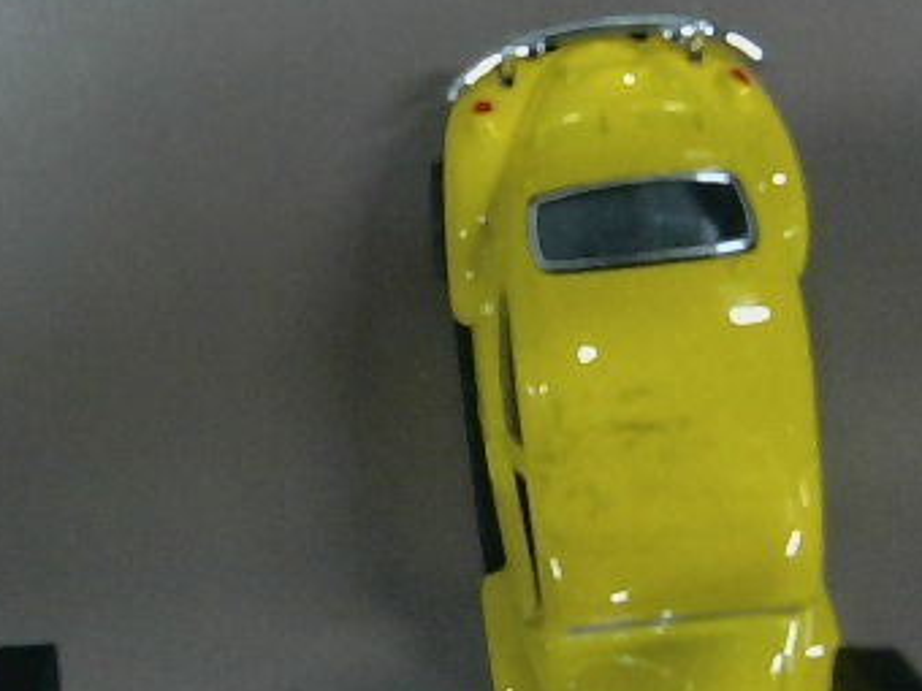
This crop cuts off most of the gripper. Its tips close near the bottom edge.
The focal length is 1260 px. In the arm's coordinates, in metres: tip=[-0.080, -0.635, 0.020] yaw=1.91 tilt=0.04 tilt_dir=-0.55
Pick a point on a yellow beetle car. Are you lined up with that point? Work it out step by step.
Yellow beetle car: pixel (641, 443)
Where the gripper would land: (426, 578)
Error right in the image ~ 0.025 m
Error up in the image ~ 0.032 m
Image right, in the arm's axes = (cos(yaw), sin(yaw)) = (cos(1.91), sin(1.91)) = (-0.333, 0.943)
Image up, in the arm's axes = (-sin(yaw), cos(yaw)) = (-0.943, -0.333)
Move = error right * image right + error up * image up = 0.025 * (-0.333, 0.943) + 0.032 * (-0.943, -0.333) = (-0.039, 0.013) m
Target = tip + move = (-0.080, -0.635) + (-0.039, 0.013) = (-0.119, -0.622) m
Length of the move = sqrt((-0.039)**2 + 0.013**2) = 0.041 m
Lined up (within 0.02 m)? 0.041 >= 0.02, so no
